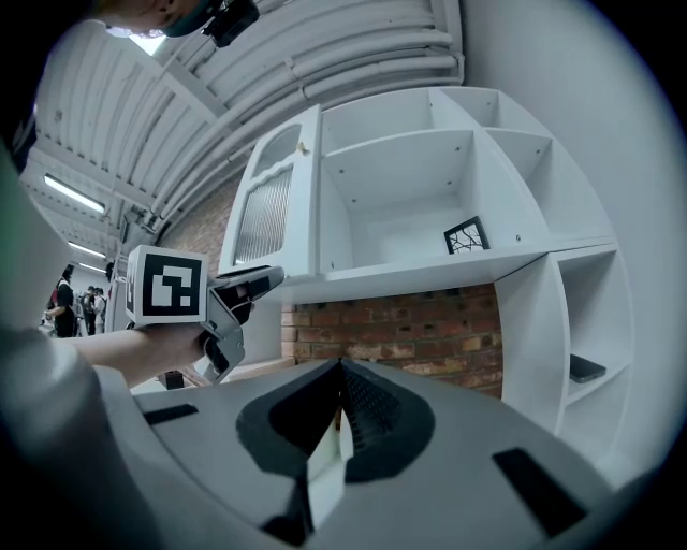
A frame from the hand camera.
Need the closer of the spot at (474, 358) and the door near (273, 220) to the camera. The door near (273, 220)
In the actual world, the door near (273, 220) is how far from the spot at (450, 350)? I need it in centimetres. 59.1 centimetres
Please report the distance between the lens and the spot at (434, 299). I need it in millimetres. 460 millimetres
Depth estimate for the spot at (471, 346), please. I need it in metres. 0.388 metres
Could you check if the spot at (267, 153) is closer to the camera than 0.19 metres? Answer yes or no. No
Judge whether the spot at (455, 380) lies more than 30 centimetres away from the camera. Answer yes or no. Yes
